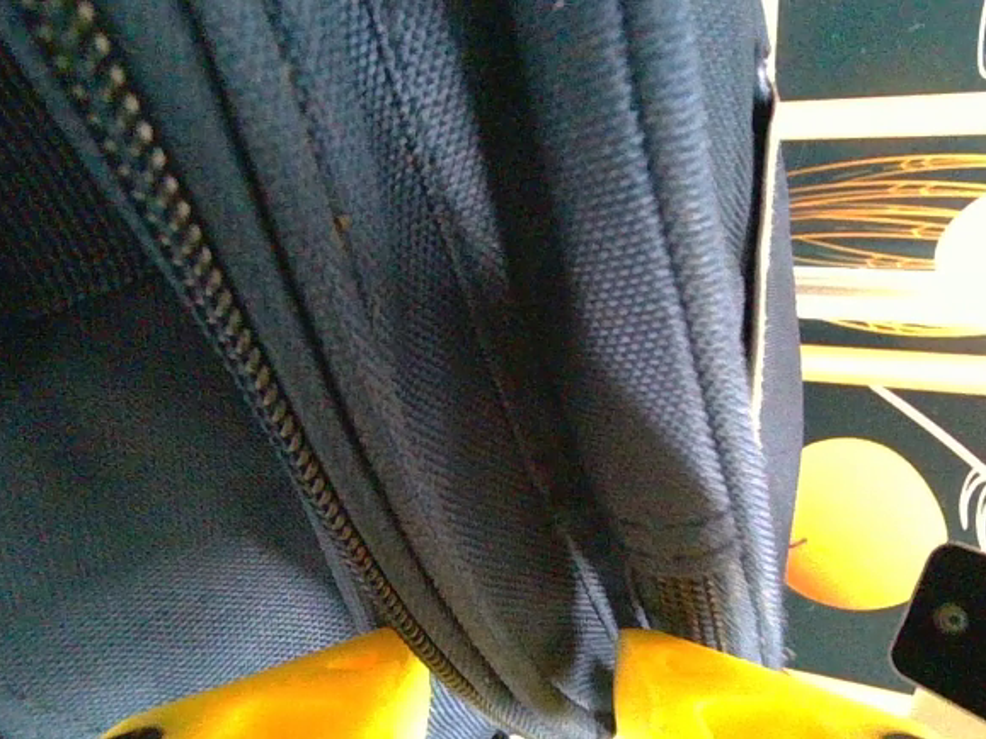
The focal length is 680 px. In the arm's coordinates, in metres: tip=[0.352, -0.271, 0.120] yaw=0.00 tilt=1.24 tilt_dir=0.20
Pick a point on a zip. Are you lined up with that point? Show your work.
Zip: pixel (75, 43)
Spot straight below the gripper: (522, 657)
Error right in the image ≈ -0.039 m
Error up in the image ≈ 0.071 m
Image right, in the arm's axes = (cos(yaw), sin(yaw)) = (cos(0.00), sin(0.00)) = (1.000, 0.000)
Image up, in the arm's axes = (-sin(yaw), cos(yaw)) = (0.000, 1.000)
Move = error right × image right + error up × image up = -0.039 × (1.000, 0.000) + 0.071 × (0.000, 1.000) = (-0.039, 0.071) m
Target = tip + move = (0.352, -0.271) + (-0.039, 0.071) = (0.313, -0.200) m
Length of the move = √((-0.039)² + 0.071²) = 0.081 m
Lined up (within 0.02 m)? 0.081 ≥ 0.02, so no
